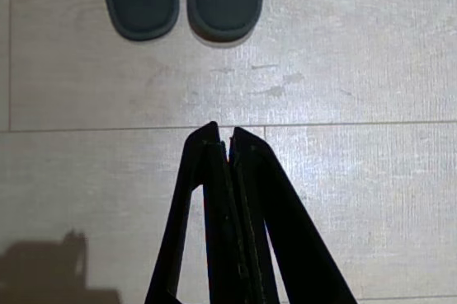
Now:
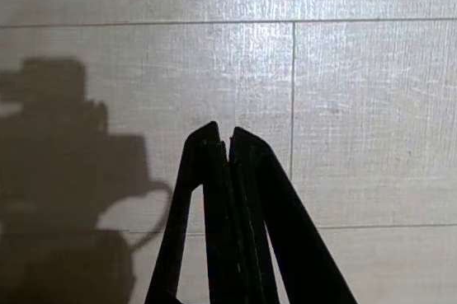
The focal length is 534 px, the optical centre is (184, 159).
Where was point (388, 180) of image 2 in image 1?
[353, 257]
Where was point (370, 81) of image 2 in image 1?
[330, 173]
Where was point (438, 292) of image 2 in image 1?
out of view
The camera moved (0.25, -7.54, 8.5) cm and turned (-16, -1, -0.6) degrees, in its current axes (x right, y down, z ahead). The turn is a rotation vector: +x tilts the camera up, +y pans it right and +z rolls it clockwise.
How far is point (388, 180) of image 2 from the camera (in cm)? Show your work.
Match in image 1: (353, 257)
Lens distortion: small
Corrected for the turn = (353, 257) rotated by (16, 1, 0.6) degrees = (361, 109)
Shift in y = 109 − 180 = -71 px
Pixels from centre = 109 − 159 = -50 px
Depth = (focal length × move down − pixels from centre × move ahead) ÷ shift = (534 × (-7.54) − (-50) × 8.5) ÷ (-71) = (-4026.36 − (-425)) ÷ (-71) = -3601.36 ÷ (-71) = 50.7 cm
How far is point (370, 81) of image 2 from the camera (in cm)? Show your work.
Match in image 1: (330, 173)
Lens distortion: small
Corrected for the turn = (330, 173) rotated by (16, 1, 0.6) degrees = (346, 22)
Shift in y = 22 − 81 = -59 px
Pixels from centre = 22 − 159 = -137 px
Depth = (focal length × move down − pixels from centre × move ahead) ÷ shift = (534 × (-7.54) − (-137) × 8.5) ÷ (-59) = (-4026.36 − (-1164.5)) ÷ (-59) = -2861.86 ÷ (-59) = 48.5 cm
